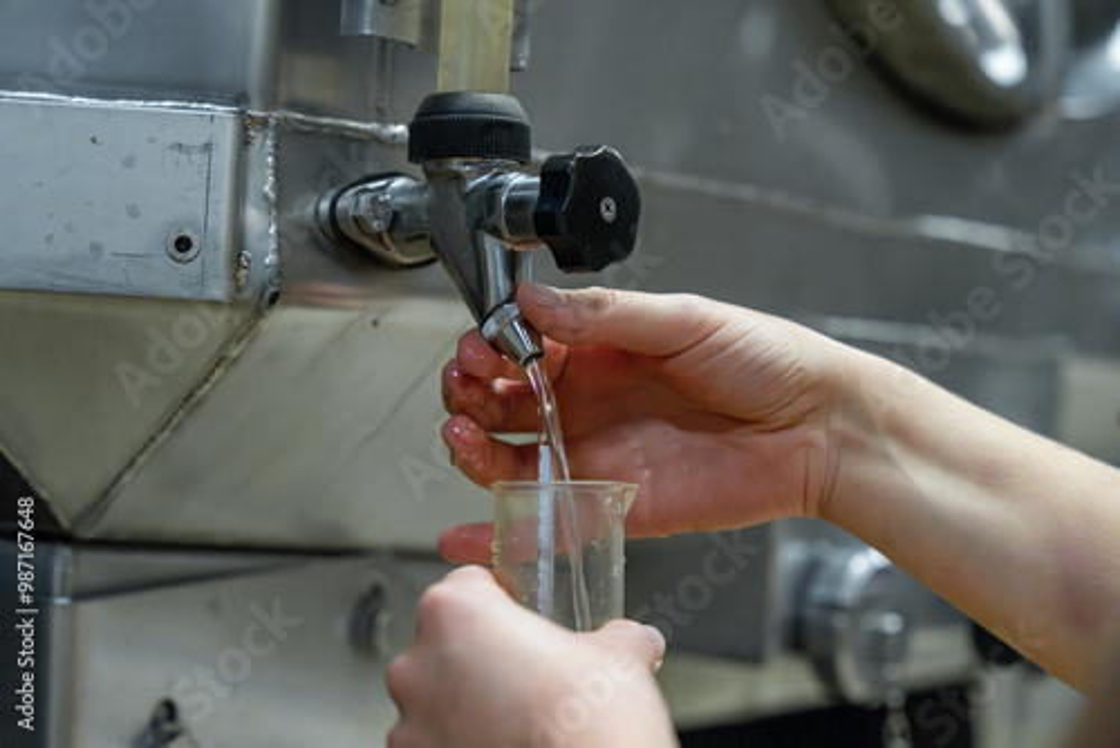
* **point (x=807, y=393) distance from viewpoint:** 81.5 cm
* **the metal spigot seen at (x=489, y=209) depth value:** 68.2 cm
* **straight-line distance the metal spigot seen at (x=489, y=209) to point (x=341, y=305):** 7.6 cm
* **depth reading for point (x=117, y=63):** 68.1 cm
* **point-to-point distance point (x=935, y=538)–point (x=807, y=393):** 8.0 cm
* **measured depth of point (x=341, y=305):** 72.1 cm
